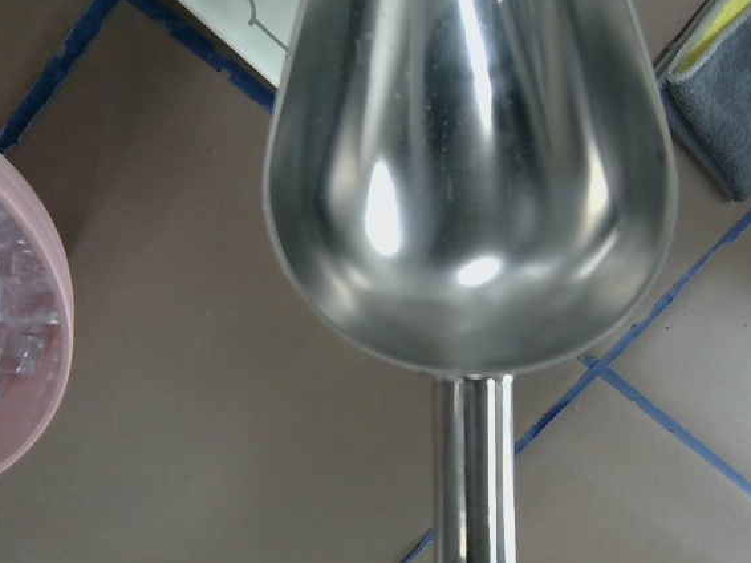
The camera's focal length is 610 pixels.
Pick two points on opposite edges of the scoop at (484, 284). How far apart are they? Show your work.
Actual size ≈ 7.9 cm
Opposite edges: (293, 284), (649, 284)
Size in pixels = 649 - 293 = 356 px
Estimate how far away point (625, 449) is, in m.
0.521
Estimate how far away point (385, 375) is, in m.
0.426
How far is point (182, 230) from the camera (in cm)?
34.8
